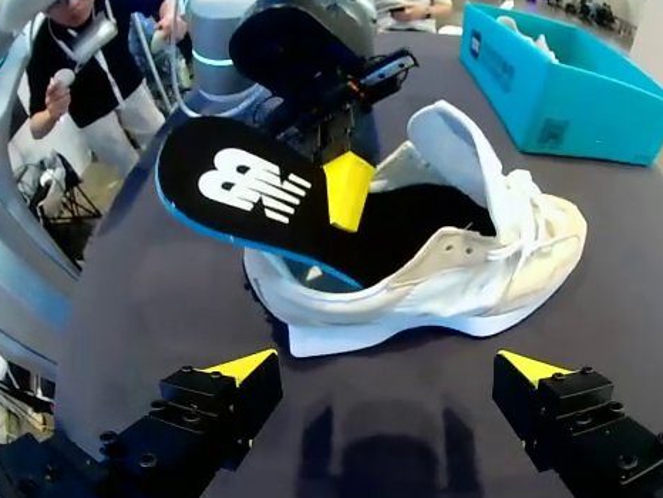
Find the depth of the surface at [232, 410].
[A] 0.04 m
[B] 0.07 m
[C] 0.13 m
B
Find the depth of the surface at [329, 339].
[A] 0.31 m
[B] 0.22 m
B
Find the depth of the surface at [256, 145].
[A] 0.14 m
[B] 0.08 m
A
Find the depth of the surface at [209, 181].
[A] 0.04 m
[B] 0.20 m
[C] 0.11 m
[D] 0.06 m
C
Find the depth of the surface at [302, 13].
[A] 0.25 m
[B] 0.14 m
B
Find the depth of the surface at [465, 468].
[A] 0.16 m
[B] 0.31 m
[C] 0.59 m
A
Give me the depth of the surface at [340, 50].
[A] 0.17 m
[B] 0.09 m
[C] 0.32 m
A
